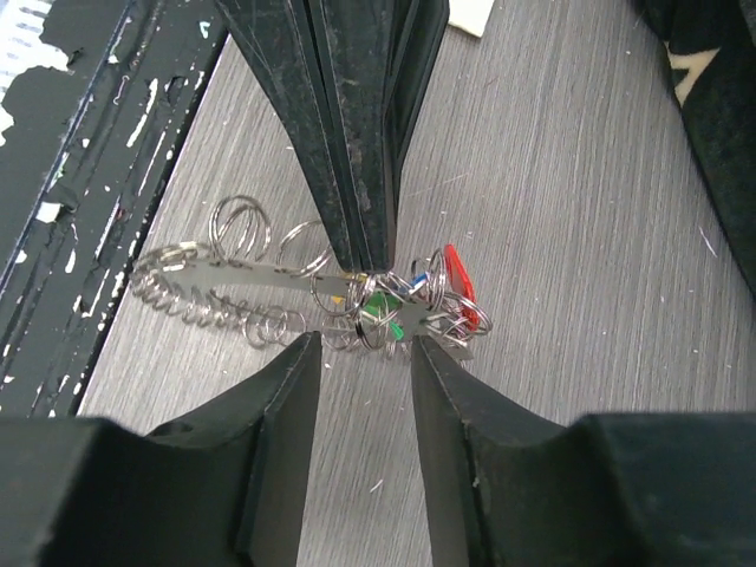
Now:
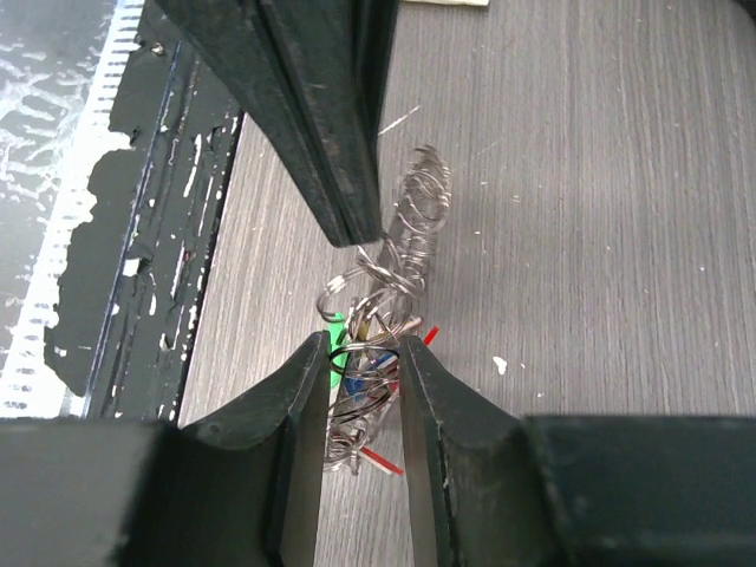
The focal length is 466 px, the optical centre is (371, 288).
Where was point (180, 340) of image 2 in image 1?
[99, 307]
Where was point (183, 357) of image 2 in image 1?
[100, 326]
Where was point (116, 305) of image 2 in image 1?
[23, 252]
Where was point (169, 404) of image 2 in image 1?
[75, 376]
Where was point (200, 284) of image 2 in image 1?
[132, 249]
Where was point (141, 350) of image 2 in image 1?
[48, 310]
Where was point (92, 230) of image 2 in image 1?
[3, 156]
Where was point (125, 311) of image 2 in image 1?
[34, 261]
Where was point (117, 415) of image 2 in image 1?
[7, 379]
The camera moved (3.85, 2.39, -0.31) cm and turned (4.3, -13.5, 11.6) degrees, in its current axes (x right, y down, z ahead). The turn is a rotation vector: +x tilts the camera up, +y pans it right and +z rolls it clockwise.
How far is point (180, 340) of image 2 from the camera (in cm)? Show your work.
In image 1: (99, 307)
Lens distortion: small
With the camera's turn undone = (99, 307) rotated by (-4.3, 13.5, -11.6) degrees = (240, 378)
Shift in x = 240 − 180 = 60 px
Pixels from centre = 240 − 371 = -131 px
Depth = (focal length × move right − pixels from centre × move ahead) / shift = (466 × 3.85 − (-131) × (-0.31)) / 60 = (1794.1 − 40.61) / 60 = 1753.49 / 60 = 29.2 cm
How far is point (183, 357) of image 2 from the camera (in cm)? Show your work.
In image 1: (100, 326)
Lens distortion: small
With the camera's turn undone = (100, 326) rotated by (-4.3, 13.5, -11.6) degrees = (243, 395)
Shift in x = 243 − 183 = 60 px
Pixels from centre = 243 − 371 = -128 px
Depth = (focal length × move right − pixels from centre × move ahead) / shift = (466 × 3.85 − (-128) × (-0.31)) / 60 = (1794.1 − 39.68) / 60 = 1754.42 / 60 = 29.2 cm
